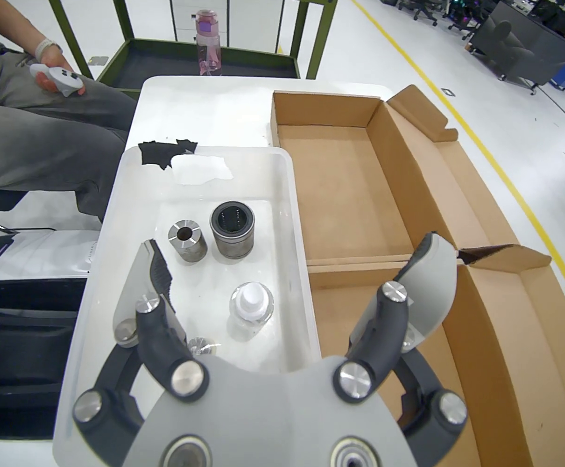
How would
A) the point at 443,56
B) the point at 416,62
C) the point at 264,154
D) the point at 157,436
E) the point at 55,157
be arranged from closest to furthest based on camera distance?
1. the point at 157,436
2. the point at 264,154
3. the point at 55,157
4. the point at 416,62
5. the point at 443,56

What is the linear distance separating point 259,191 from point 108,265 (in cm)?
21.1

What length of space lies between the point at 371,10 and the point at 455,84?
1.729 m

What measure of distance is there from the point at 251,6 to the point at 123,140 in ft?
5.147

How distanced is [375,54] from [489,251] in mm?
2590

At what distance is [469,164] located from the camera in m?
0.490

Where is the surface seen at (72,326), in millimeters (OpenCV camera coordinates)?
(-519, 229, 523)

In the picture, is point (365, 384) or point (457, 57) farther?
point (457, 57)

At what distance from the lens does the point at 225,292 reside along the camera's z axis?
0.293 meters

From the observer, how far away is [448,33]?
9.459 feet

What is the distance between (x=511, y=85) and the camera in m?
2.396

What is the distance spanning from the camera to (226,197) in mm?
349

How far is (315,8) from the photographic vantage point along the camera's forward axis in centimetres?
243.1

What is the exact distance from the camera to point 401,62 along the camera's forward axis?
204.9 centimetres

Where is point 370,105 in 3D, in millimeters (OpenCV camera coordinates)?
(173, -252, 423)

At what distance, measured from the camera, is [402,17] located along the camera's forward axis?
109.99 inches

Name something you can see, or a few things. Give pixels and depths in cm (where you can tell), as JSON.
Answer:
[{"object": "smaller steel cylinder", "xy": [187, 240], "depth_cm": 26.3}, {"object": "dark cylinder", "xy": [231, 228]}]

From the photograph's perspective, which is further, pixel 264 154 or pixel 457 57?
pixel 457 57
